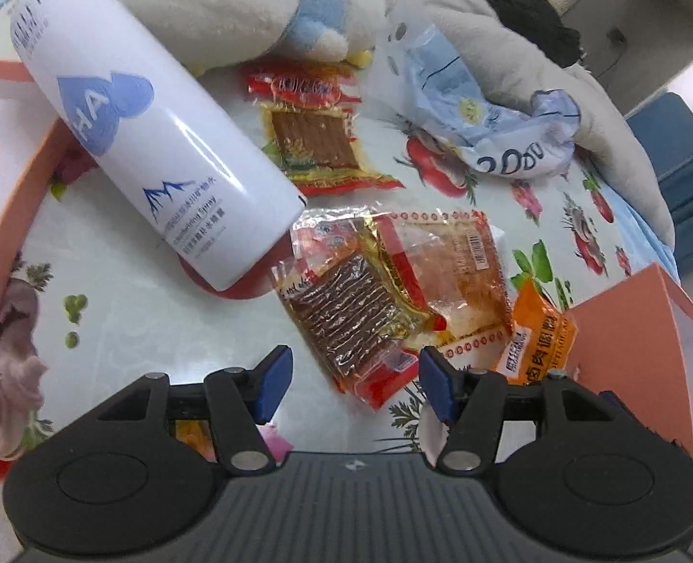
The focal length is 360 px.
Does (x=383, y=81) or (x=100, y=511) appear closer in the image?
(x=100, y=511)

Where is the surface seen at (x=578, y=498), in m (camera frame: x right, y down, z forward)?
(0.039, 0.037, 0.043)

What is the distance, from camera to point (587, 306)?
0.847 feet

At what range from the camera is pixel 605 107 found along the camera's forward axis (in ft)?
1.849

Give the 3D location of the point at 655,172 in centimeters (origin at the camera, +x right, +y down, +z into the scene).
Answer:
(140.1, -48.4, 112.5)

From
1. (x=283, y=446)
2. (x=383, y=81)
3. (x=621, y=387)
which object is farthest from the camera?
(x=383, y=81)

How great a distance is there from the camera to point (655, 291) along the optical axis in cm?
19.6

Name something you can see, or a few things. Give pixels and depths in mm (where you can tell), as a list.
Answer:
- clear packet (459,276)
- flower-print bedsheet (117,315): 145 mm
- box lid (2,170)
- white spray bottle (151,146): 118 mm

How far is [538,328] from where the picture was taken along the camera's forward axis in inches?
8.66

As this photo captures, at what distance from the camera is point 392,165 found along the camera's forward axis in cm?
26.5

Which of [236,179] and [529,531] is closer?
[529,531]

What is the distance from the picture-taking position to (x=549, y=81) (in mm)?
411

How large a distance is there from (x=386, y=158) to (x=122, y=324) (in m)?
0.215

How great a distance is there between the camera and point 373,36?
0.778 feet

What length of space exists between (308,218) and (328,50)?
13.0 centimetres

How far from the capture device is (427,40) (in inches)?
11.64

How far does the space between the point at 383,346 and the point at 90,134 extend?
0.178 m

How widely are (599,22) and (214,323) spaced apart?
2187 millimetres
